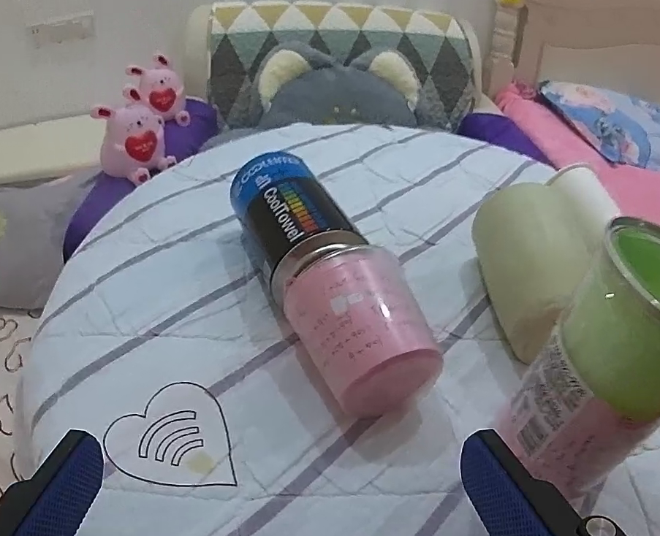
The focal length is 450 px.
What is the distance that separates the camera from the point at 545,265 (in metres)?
0.24

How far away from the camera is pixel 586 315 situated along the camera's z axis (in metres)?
0.14

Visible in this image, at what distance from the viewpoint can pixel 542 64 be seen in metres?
1.17

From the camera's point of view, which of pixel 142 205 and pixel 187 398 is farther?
pixel 142 205

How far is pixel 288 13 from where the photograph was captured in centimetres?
101.1

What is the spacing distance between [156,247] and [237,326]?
0.347 feet

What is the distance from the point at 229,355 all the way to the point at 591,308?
187mm

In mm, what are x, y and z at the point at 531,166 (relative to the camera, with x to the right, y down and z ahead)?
(238, -121, 485)

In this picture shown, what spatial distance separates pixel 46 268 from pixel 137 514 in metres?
0.81

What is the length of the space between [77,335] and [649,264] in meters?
0.31

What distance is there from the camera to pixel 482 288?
313mm

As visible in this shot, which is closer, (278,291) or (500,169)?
(278,291)

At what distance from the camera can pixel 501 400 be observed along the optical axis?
238 mm

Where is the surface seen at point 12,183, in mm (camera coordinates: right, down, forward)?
(-825, -244, 960)

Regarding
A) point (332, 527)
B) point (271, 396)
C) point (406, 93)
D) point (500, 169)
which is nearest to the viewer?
point (332, 527)

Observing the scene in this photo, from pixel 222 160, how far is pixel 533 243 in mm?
309

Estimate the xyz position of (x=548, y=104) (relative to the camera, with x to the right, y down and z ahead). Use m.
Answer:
(0.651, -0.487, 1.161)

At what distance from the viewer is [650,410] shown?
12.9cm

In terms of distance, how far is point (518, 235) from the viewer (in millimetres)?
266

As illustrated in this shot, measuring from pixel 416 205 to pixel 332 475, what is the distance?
0.856ft

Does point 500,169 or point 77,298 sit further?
point 500,169

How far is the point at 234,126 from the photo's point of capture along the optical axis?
102.8 centimetres

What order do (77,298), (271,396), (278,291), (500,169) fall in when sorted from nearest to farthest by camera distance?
(271,396)
(278,291)
(77,298)
(500,169)
